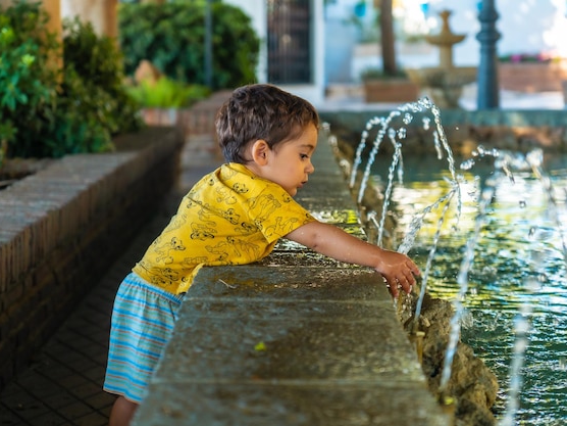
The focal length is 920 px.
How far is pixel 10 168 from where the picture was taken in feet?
17.5

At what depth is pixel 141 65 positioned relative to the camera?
1257 cm

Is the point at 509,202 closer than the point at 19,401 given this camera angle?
No

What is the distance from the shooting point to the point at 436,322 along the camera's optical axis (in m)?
2.83

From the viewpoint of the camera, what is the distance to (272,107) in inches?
98.3

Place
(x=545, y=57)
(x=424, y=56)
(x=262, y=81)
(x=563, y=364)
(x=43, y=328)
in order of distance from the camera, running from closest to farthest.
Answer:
1. (x=563, y=364)
2. (x=43, y=328)
3. (x=262, y=81)
4. (x=545, y=57)
5. (x=424, y=56)

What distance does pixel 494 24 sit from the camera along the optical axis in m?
10.4

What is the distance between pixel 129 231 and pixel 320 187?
2.18m

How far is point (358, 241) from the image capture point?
247cm

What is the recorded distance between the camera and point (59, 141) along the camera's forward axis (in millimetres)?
5827

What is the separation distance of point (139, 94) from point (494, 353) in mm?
7987

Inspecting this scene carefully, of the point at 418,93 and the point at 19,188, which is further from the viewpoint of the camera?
the point at 418,93

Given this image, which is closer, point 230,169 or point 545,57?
point 230,169

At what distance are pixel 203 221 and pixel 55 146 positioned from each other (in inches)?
139

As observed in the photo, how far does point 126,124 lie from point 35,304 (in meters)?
3.90

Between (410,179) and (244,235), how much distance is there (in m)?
5.06

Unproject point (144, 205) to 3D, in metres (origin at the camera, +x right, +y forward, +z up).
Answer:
(-1.00, 6.57, 0.05)

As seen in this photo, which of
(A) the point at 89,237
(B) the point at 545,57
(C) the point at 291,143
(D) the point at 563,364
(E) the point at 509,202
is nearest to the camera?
(C) the point at 291,143

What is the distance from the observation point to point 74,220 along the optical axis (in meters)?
4.27

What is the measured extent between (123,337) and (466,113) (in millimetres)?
7924

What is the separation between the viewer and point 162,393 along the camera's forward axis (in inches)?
63.2

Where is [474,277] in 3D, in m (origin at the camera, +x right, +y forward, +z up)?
(0.88, 4.22, -0.29)

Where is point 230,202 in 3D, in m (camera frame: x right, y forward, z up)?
(-0.14, 2.50, 0.03)
